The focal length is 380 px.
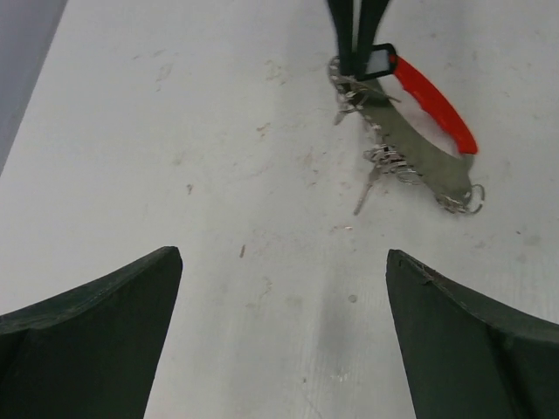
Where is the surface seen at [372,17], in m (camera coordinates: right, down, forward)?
(0.052, -0.107, 0.210)

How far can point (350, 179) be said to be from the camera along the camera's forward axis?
1.114 feet

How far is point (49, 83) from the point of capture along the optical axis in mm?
520

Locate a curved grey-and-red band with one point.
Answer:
(420, 148)

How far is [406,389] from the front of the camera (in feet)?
0.91

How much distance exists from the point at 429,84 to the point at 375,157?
0.238ft

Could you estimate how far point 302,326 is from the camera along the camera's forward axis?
12.43 inches

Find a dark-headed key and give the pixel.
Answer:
(377, 60)

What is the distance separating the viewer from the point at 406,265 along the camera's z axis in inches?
4.77

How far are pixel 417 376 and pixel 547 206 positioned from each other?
244mm

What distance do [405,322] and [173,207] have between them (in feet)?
1.03

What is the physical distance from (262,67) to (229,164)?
115 mm

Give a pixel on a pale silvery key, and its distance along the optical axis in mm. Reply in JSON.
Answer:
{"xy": [365, 188], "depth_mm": 333}

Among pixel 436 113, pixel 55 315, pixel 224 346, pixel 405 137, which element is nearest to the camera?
pixel 55 315

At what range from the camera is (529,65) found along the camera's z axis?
12.45 inches

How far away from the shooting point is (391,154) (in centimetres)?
28.6

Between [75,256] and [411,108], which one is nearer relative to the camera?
[411,108]

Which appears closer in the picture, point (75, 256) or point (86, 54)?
point (75, 256)

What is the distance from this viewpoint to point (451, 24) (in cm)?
35.2

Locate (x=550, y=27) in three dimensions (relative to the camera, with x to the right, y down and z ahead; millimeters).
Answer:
(238, -160, 320)
